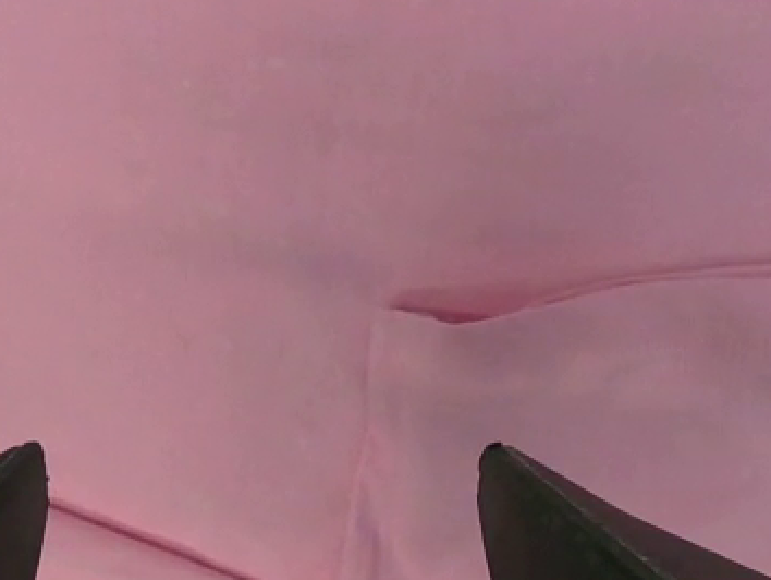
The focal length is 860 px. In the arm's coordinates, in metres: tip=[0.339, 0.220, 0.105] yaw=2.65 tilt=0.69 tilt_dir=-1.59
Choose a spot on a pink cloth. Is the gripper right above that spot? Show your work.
Pink cloth: pixel (266, 171)
Where the gripper would land: (385, 344)
Error right in the picture ≈ -0.033 m
Error up in the picture ≈ 0.046 m
Picture right, in the arm's axes = (cos(yaw), sin(yaw)) = (cos(2.65), sin(2.65)) = (-0.882, 0.472)
Picture up, in the arm's axes = (-sin(yaw), cos(yaw)) = (-0.472, -0.882)
Move = error right × picture right + error up × picture up = -0.033 × (-0.882, 0.472) + 0.046 × (-0.472, -0.882) = (0.007, -0.056) m
Goal = tip + move = (0.339, 0.220) + (0.007, -0.056) = (0.346, 0.164) m
Length of the move = √(0.007² + (-0.056)²) = 0.056 m
Lined up (within 0.02 m)? 0.056 ≥ 0.02, so no
